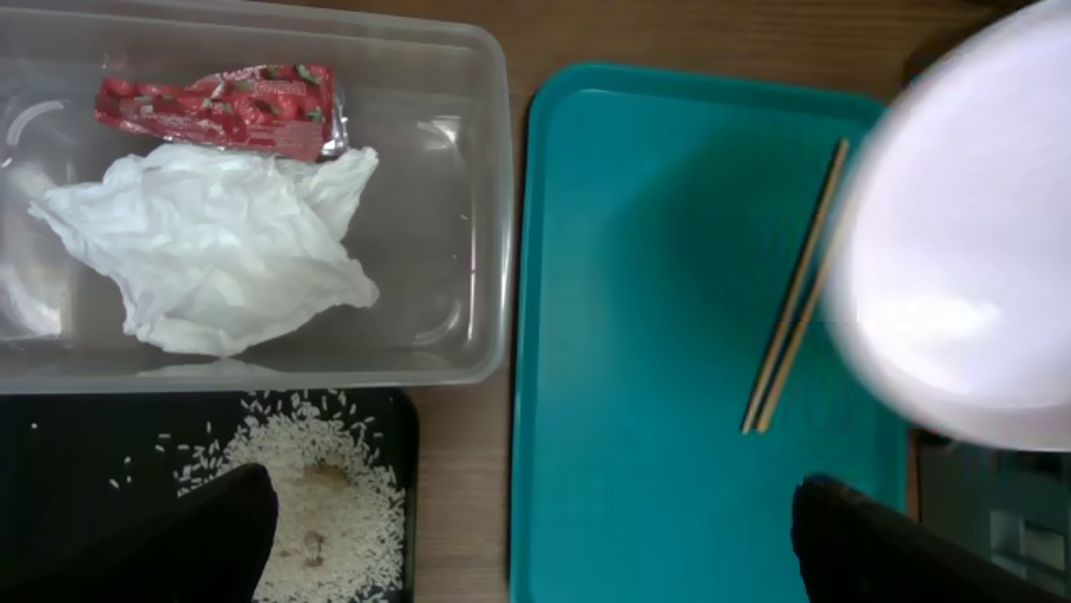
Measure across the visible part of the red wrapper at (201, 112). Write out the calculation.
True span ≈ 13.3 cm
Endpoints: (94, 112), (338, 112)
Apparent span = 338 - 94 = 244 px
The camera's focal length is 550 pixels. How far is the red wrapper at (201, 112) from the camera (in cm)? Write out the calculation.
Distance = focal length * true span / apparent span = 550 * 13.3 / 244 = 30.0 cm
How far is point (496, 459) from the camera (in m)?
0.38
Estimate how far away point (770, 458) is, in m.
0.41
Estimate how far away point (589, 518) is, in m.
0.39
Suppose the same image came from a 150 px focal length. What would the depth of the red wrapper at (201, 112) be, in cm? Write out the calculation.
Distance = focal length * true span / apparent span = 150 * 13.3 / 244 = 8.2 cm
